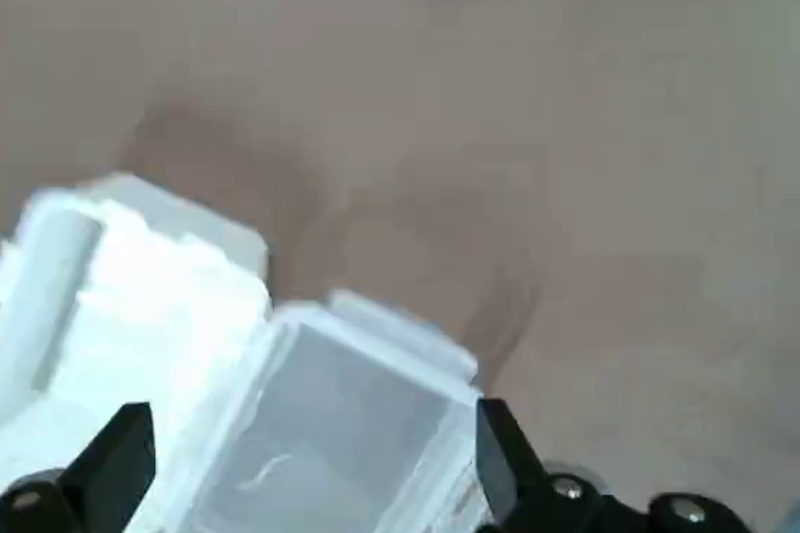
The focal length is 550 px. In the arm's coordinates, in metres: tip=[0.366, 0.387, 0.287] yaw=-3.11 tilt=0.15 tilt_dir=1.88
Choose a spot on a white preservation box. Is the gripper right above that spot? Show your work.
White preservation box: pixel (314, 422)
Spot straight below the gripper: (324, 188)
Gap right in the picture ~ -0.013 m
Gap up in the picture ~ -0.212 m
Picture right, in the arm's axes = (cos(yaw), sin(yaw)) = (cos(-3.11), sin(-3.11)) = (-1.000, -0.032)
Picture up, in the arm's axes = (-sin(yaw), cos(yaw)) = (0.032, -1.000)
Move = gap right * picture right + gap up * picture up = -0.013 * (-1.000, -0.032) + (-0.212) * (0.032, -1.000) = (0.006, 0.212) m
New position = tip + move = (0.366, 0.387) + (0.006, 0.212) = (0.372, 0.599) m
Length of the move = sqrt(0.006**2 + 0.212**2) = 0.212 m
Lined up (within 0.02 m)? 0.212 >= 0.02, so no
